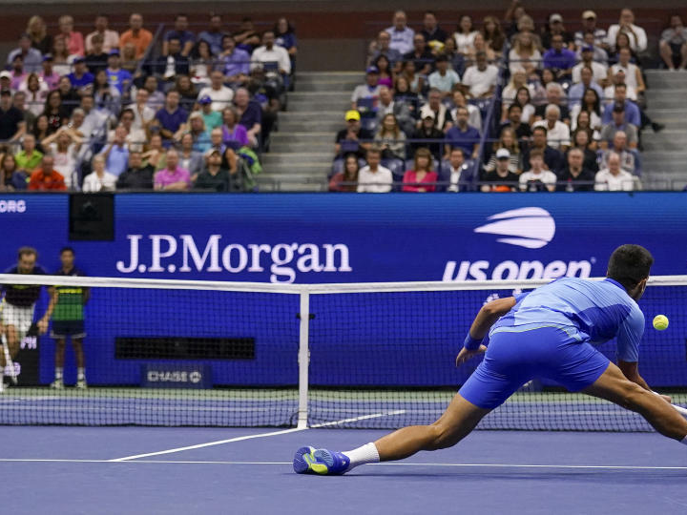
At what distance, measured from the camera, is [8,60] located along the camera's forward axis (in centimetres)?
2432

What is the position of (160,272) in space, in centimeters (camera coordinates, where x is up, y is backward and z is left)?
(-19, -1700, 235)

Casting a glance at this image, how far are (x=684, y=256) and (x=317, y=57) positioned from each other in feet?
33.5

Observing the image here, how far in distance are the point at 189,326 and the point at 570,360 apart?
9445 mm

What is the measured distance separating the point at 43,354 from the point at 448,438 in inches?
398

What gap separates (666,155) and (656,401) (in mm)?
11550

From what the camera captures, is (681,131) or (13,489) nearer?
(13,489)

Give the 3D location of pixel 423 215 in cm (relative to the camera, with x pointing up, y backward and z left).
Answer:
(53, -1654, -100)

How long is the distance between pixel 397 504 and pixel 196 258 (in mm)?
9903

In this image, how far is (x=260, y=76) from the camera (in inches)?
815

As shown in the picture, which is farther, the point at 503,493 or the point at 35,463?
the point at 35,463

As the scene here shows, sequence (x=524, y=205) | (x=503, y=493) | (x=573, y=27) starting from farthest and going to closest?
(x=573, y=27) → (x=524, y=205) → (x=503, y=493)

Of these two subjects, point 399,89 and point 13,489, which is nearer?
point 13,489

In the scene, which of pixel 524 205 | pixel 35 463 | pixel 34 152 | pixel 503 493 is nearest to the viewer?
pixel 503 493

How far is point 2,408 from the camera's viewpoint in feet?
47.7

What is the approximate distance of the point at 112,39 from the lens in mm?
23309

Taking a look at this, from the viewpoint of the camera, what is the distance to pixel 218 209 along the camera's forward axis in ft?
55.4

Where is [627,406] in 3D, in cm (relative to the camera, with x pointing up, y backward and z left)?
(-91, -798, -174)

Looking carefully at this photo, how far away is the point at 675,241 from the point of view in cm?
1612

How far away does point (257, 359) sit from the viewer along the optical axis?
54.8ft

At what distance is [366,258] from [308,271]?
0.76 meters

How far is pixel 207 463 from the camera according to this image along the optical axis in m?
9.59

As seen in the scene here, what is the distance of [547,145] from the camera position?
17324 millimetres
